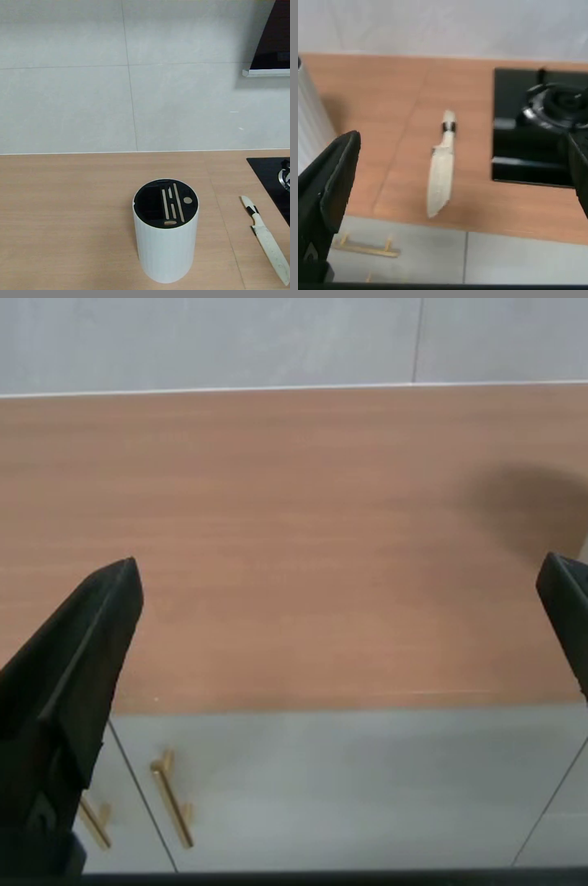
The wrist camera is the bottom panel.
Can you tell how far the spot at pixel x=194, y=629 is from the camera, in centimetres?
42 cm
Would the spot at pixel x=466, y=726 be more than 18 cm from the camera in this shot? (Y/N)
Y
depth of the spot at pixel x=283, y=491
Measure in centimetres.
58 cm
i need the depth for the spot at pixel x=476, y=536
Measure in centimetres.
51 cm
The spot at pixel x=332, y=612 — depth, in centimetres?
43 cm
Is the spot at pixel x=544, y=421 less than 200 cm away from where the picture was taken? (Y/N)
Y
